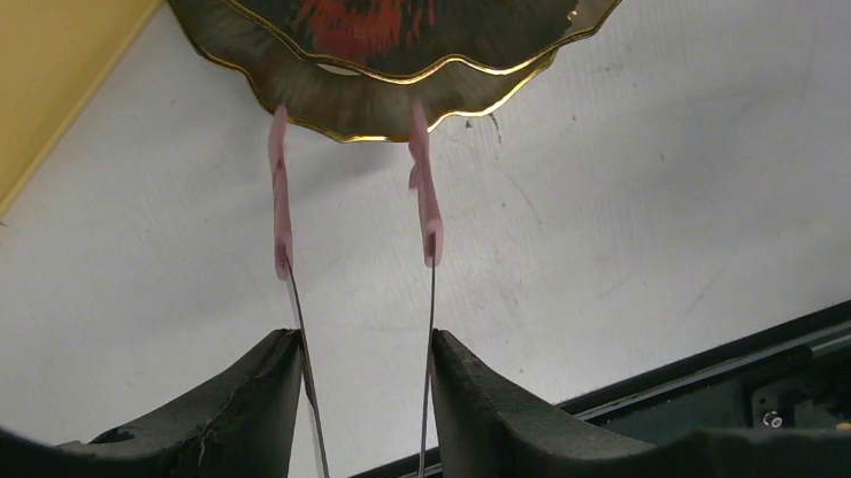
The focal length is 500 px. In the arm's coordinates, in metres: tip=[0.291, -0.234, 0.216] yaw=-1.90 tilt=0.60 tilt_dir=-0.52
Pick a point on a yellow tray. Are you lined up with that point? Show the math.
Yellow tray: at (16, 55)
Going straight down, the gripper lands at: (331, 222)
Offset right in the picture ≈ -0.179 m
Offset up in the picture ≈ 0.100 m
Picture right, in the arm's axes = (cos(yaw), sin(yaw)) = (cos(-1.90), sin(-1.90)) = (-0.323, -0.946)
Picture up, in the arm's axes = (-sin(yaw), cos(yaw)) = (0.946, -0.323)
Move = offset right × picture right + offset up × picture up = -0.179 × (-0.323, -0.946) + 0.100 × (0.946, -0.323) = (0.152, 0.137) m
Goal = tip + move = (0.291, -0.234) + (0.152, 0.137) = (0.443, -0.097) m
Length of the move = √(0.152² + 0.137²) = 0.205 m
Lined up (within 0.02 m)? 0.205 ≥ 0.02, so no
